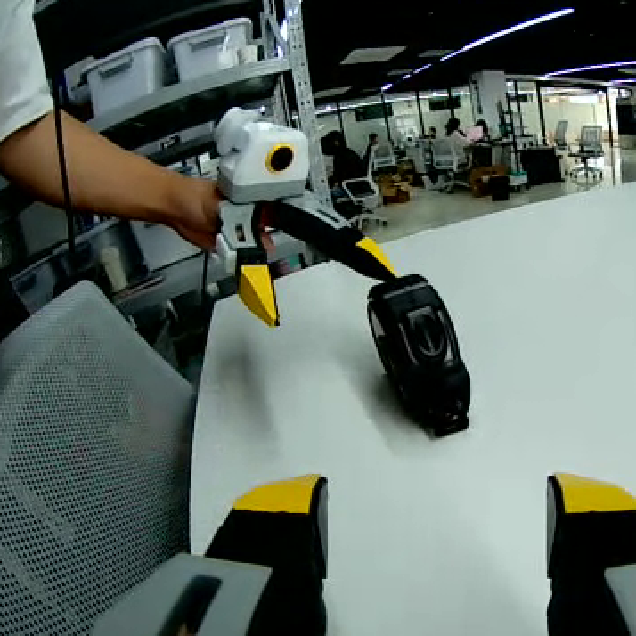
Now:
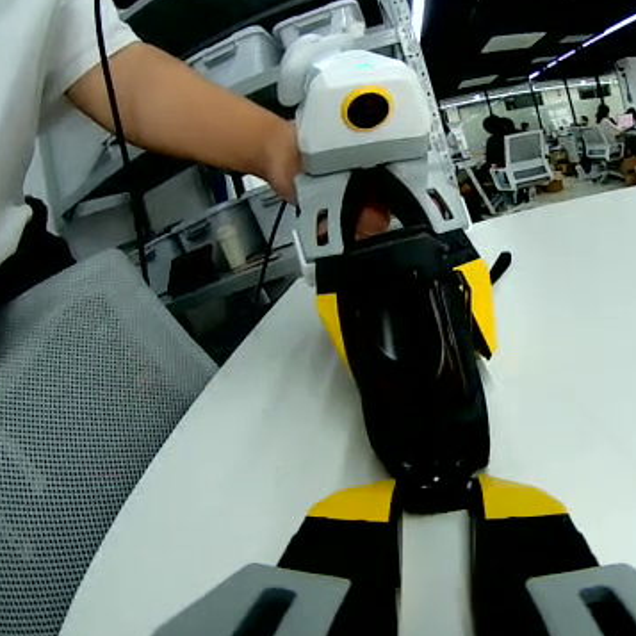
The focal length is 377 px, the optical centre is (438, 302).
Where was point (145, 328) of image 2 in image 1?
[131, 358]
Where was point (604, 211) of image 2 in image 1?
[478, 236]
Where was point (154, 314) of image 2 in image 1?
[133, 342]
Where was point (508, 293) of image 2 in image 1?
hidden
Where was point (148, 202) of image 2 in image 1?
[24, 222]
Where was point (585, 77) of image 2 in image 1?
[437, 89]
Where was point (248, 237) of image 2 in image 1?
[126, 260]
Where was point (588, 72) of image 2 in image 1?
[442, 84]
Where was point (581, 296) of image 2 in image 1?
[483, 306]
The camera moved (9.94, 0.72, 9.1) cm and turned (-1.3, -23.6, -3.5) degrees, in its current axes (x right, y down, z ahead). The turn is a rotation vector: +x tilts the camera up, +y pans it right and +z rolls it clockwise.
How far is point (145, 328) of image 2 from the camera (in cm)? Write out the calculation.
In image 1: (131, 358)
Lens distortion: too large to triangulate
Depth ≈ 25.3 cm
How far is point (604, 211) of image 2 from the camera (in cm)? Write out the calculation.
In image 1: (478, 236)
Lens distortion: too large to triangulate
Depth ≈ 44.4 cm
